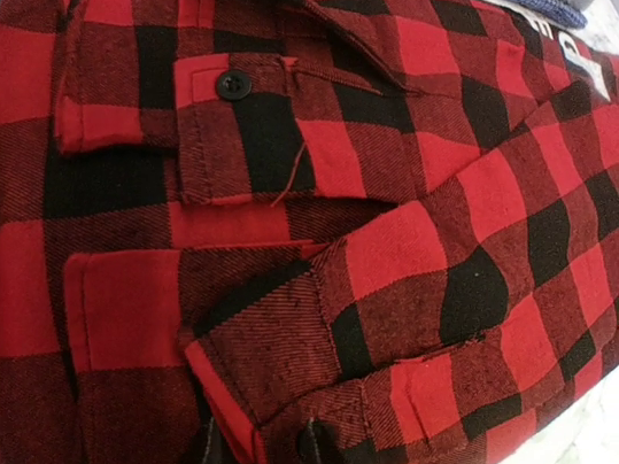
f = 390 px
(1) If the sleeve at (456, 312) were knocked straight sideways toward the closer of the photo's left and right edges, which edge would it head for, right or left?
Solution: Right.
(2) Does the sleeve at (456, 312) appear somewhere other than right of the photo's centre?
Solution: No.
